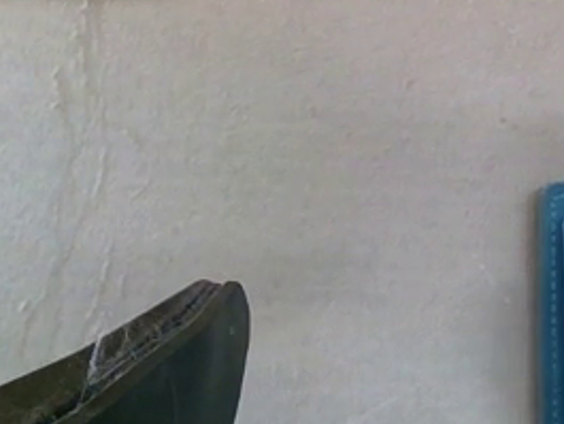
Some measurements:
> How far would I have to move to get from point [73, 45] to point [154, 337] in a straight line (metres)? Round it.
Around 0.11 meters, point to point.
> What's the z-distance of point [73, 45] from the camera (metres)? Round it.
0.21 meters, roughly.
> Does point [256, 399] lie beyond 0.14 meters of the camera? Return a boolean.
True
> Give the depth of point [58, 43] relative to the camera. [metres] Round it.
Depth: 0.21 meters.
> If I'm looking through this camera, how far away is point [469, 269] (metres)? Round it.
0.22 meters.
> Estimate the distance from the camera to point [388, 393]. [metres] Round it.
About 0.22 meters.
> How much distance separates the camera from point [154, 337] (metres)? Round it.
The depth is 0.12 meters.
